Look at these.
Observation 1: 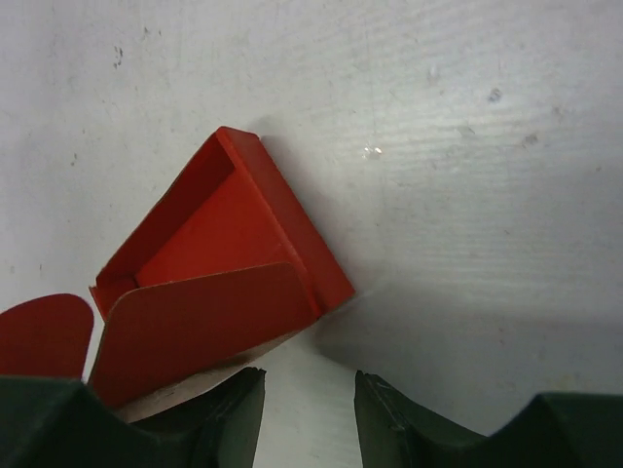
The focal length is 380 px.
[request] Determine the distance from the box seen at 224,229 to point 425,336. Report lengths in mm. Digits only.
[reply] 100
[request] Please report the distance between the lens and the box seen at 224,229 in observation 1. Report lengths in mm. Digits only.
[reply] 180
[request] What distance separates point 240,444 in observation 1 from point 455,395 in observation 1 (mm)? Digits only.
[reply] 80
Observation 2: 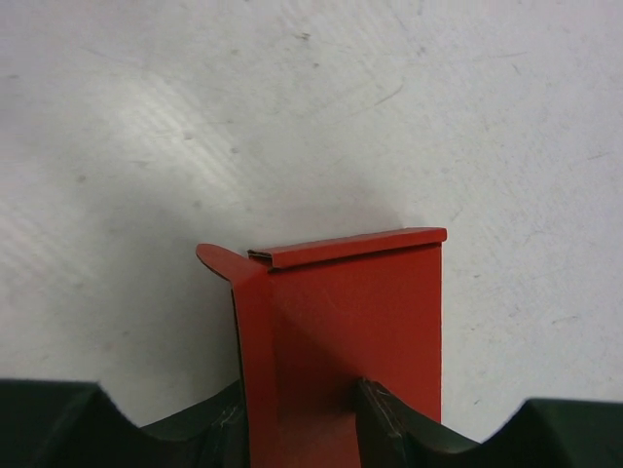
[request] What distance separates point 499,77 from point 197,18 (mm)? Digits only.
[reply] 149
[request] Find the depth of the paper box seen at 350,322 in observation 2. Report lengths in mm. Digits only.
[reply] 134
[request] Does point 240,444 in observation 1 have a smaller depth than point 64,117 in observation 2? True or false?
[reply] true
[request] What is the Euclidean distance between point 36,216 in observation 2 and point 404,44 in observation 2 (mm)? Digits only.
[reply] 162
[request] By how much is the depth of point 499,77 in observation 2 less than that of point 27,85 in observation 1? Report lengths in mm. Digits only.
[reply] 73
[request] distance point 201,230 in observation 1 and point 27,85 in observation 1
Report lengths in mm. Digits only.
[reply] 194
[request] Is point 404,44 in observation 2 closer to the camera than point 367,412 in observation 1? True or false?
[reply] false
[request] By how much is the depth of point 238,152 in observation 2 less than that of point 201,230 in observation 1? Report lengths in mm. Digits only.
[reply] 39
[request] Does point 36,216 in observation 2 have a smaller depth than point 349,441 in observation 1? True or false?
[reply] true
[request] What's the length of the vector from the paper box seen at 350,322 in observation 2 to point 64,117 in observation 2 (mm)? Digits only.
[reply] 119
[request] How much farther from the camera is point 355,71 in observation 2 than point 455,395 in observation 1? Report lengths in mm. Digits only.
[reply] 29
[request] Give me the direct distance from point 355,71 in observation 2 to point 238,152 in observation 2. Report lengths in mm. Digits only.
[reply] 62
